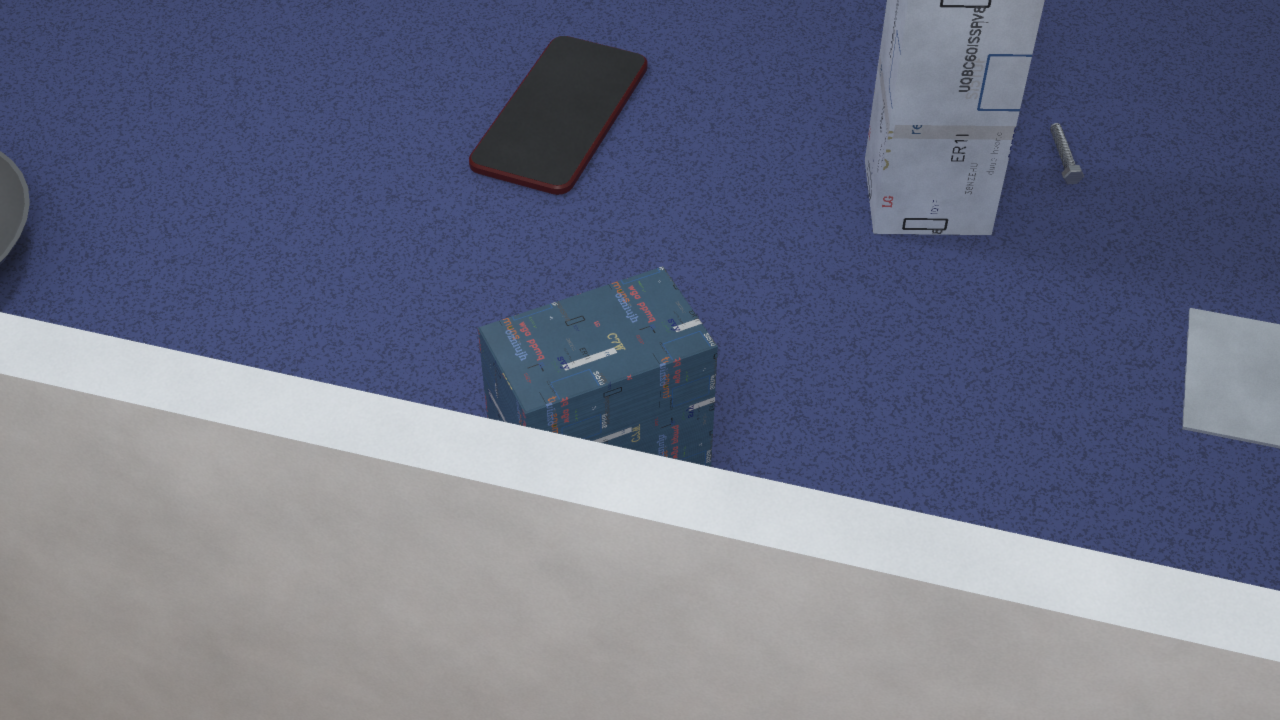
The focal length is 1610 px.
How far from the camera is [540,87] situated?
1.136 metres

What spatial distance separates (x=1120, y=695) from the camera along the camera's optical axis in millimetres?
396

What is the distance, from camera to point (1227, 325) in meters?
0.991

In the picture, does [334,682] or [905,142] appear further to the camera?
[905,142]

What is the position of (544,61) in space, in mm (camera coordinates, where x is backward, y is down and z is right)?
(-1155, -214, -68)

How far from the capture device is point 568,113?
3.663 feet

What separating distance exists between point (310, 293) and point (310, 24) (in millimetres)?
282

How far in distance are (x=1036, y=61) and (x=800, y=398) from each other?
0.376m

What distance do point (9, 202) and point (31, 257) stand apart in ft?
0.129

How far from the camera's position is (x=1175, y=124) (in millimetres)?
1123

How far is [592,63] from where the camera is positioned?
115.4 centimetres

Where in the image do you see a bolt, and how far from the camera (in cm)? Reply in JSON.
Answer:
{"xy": [1066, 156], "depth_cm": 108.5}

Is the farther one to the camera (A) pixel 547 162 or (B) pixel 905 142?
(A) pixel 547 162

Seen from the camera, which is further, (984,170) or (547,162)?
(547,162)

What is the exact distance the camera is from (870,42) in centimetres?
118.5

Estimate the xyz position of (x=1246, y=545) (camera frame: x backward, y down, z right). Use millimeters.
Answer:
(-883, 102, 333)

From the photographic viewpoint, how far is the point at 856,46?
1.181m

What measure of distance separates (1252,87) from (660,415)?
61.0cm
